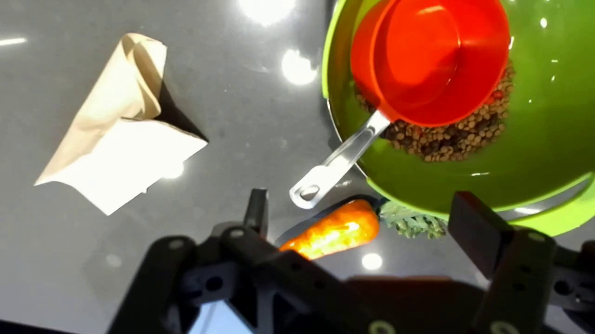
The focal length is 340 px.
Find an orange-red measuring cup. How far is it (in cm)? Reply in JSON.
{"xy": [433, 50], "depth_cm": 25.6}
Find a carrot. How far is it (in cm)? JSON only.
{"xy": [343, 228], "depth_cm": 30.6}
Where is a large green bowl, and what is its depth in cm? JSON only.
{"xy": [553, 120], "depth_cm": 24.6}
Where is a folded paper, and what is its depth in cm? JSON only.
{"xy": [102, 120], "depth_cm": 29.6}
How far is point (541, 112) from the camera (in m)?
0.25
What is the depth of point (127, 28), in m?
0.28
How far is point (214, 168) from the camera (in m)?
0.34
